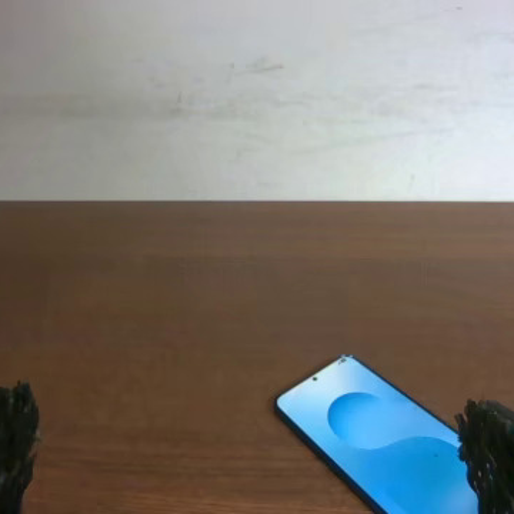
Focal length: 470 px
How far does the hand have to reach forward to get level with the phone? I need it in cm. 13.8
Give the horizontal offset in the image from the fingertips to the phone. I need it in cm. 7.8 to the right
